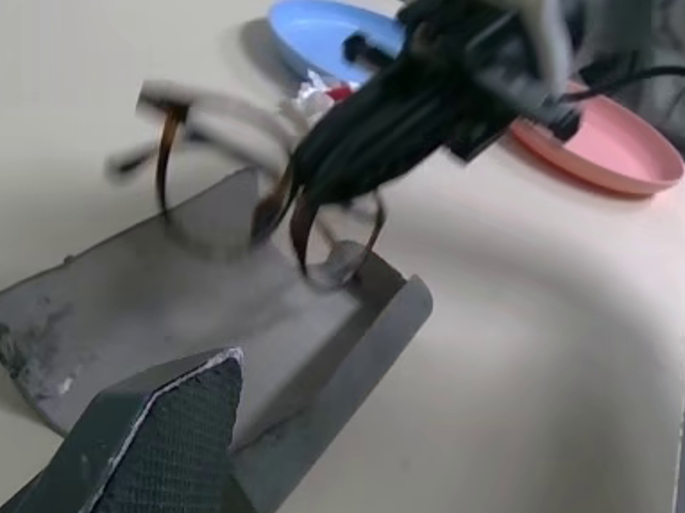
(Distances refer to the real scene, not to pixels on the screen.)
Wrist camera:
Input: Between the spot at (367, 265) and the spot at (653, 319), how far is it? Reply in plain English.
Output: About 20.6 centimetres apart.
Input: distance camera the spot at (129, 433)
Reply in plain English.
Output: Its depth is about 7.1 centimetres.
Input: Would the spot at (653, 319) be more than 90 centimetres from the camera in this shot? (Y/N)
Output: N
